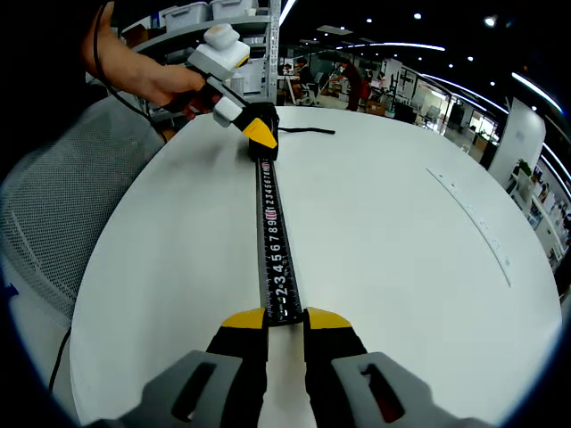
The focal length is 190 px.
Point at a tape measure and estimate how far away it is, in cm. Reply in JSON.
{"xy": [284, 309], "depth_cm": 11.3}
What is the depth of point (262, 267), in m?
0.140
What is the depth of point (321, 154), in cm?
29.8
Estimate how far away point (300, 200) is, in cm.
21.1
